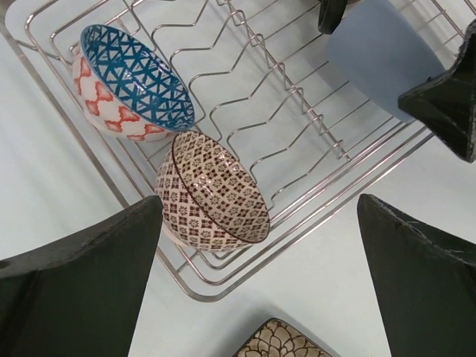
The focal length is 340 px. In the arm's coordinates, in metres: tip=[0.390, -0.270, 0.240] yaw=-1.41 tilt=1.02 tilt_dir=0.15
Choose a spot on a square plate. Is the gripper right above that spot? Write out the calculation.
Square plate: pixel (276, 346)
Spot straight below the gripper: (256, 207)
Error right in the image ≈ 0.020 m
Error up in the image ≈ -0.143 m
Image right, in the arm's axes = (cos(yaw), sin(yaw)) = (cos(-1.41), sin(-1.41)) = (0.160, -0.987)
Image up, in the arm's axes = (-sin(yaw), cos(yaw)) = (0.987, 0.160)
Move = error right × image right + error up × image up = 0.020 × (0.160, -0.987) + (-0.143) × (0.987, 0.160) = (-0.138, -0.043) m
Target = tip + move = (0.390, -0.270) + (-0.138, -0.043) = (0.252, -0.313) m
Distance to move = √((-0.138)² + (-0.043)²) = 0.145 m
Lined up (within 0.02 m)? 0.145 ≥ 0.02, so no
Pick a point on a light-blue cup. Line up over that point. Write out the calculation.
Light-blue cup: pixel (376, 48)
Spot straight below the gripper: (256, 207)
Error right in the image ≈ 0.106 m
Error up in the image ≈ 0.138 m
Image right, in the arm's axes = (cos(yaw), sin(yaw)) = (cos(-1.41), sin(-1.41)) = (0.160, -0.987)
Image up, in the arm's axes = (-sin(yaw), cos(yaw)) = (0.987, 0.160)
Move = error right × image right + error up × image up = 0.106 × (0.160, -0.987) + 0.138 × (0.987, 0.160) = (0.153, -0.083) m
Target = tip + move = (0.390, -0.270) + (0.153, -0.083) = (0.543, -0.353) m
Distance to move = √(0.153² + (-0.083)²) = 0.174 m
Lined up before the move (within 0.02 m)? 0.174 ≥ 0.02, so no
